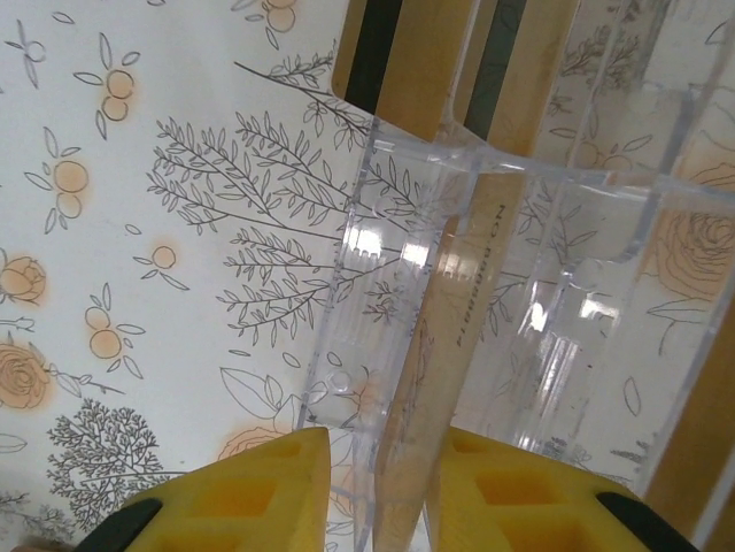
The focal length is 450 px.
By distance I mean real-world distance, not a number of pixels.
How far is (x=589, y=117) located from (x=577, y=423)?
0.100 metres

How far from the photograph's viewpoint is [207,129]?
14.7 centimetres

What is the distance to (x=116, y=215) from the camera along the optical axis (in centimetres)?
15.6

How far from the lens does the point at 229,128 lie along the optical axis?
0.146m

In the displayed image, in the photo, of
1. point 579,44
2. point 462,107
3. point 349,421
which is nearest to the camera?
point 462,107

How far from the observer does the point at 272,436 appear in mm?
164

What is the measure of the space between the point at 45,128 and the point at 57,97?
0.039 ft

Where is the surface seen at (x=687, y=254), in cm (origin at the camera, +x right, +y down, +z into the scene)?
(9.6, -0.6, 13.4)

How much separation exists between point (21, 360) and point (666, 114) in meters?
0.240

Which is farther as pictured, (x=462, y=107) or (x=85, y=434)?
(x=85, y=434)

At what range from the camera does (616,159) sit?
13.4 centimetres

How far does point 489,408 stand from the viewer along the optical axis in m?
0.153

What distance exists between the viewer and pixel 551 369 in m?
0.150

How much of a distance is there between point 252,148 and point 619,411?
0.491 feet

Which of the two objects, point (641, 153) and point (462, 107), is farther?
point (641, 153)

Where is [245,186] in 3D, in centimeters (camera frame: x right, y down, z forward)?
(-4.2, -2.9, 14.9)

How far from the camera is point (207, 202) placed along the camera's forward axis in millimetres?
151

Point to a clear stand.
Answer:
[391, 229]
